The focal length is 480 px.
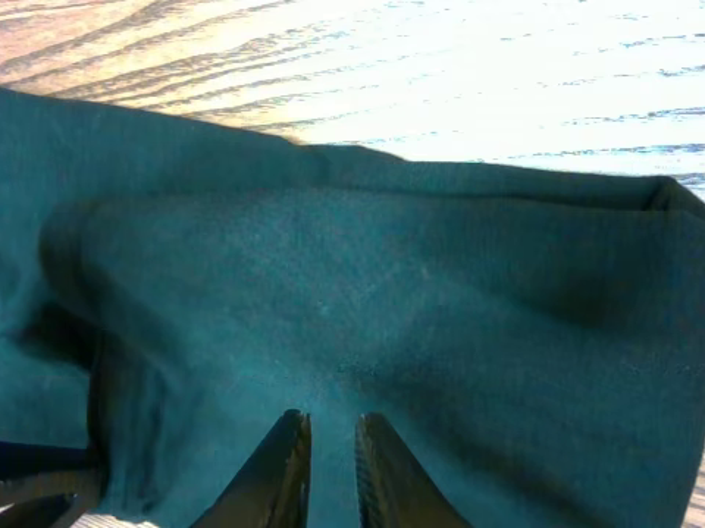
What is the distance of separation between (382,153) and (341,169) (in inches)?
0.62

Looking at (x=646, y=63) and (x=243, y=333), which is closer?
(x=646, y=63)

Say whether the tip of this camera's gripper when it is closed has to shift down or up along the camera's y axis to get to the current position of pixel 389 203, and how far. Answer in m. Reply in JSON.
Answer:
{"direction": "up", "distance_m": 0.054}

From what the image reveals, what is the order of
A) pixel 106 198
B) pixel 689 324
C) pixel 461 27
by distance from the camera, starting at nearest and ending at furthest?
1. pixel 689 324
2. pixel 461 27
3. pixel 106 198

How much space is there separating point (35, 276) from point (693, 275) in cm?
25.3

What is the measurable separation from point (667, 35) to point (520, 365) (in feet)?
0.343

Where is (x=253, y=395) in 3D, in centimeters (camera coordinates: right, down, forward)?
(-3.8, 5.0, 18.0)

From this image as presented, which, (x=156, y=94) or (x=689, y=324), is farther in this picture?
(x=156, y=94)

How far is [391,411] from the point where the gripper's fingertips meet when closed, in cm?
7.3

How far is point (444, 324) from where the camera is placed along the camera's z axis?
157 millimetres

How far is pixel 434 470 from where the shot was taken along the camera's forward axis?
160 millimetres

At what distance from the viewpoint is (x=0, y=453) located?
5.91 inches

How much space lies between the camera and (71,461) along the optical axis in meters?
0.172

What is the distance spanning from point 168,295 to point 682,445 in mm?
174

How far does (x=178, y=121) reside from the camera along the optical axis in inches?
7.63

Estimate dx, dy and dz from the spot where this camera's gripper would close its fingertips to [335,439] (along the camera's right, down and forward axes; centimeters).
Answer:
(-0.2, 2.9, 7.7)

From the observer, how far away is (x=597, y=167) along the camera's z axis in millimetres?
150

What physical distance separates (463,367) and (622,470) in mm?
53

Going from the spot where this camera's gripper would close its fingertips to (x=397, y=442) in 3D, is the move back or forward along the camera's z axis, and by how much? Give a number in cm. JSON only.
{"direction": "back", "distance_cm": 1.8}

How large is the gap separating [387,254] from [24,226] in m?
0.175

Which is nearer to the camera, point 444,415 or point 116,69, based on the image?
point 444,415

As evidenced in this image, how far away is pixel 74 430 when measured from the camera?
21.8cm

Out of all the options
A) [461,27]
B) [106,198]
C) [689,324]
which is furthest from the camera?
[106,198]

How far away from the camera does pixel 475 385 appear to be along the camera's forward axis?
15.4 centimetres

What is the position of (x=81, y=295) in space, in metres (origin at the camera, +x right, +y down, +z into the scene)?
(-0.116, 0.014, 0.198)

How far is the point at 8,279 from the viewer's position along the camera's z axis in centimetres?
21.9

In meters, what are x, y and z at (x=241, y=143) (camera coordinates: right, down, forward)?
(-0.043, -0.047, 0.184)
